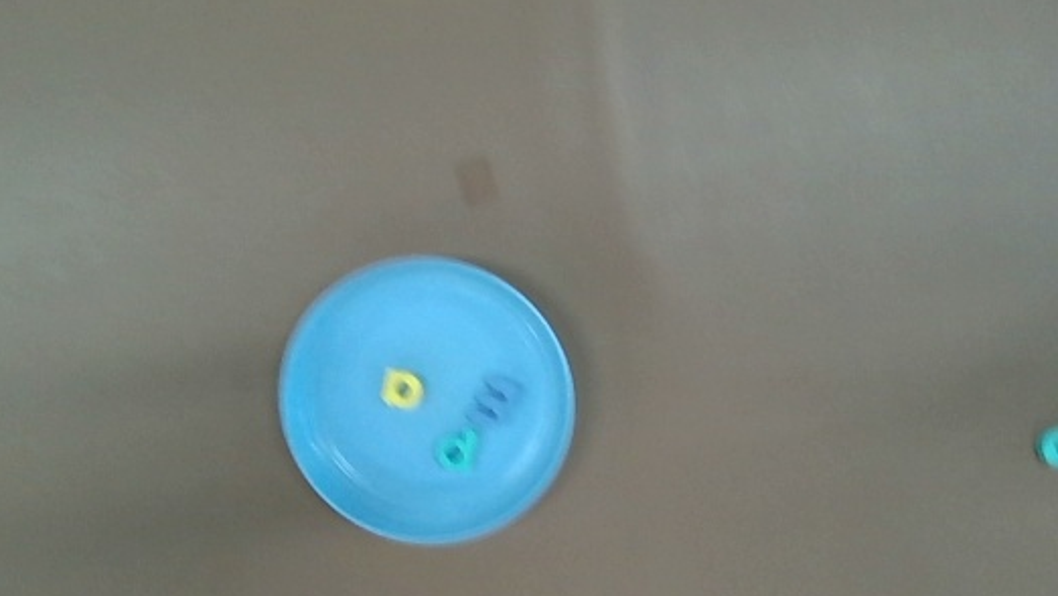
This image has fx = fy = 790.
The breadth of the blue plate at x=424, y=380 is about 19.9 centimetres.
The distance between the lens and the blue plate at x=424, y=380 is 55.0 centimetres.
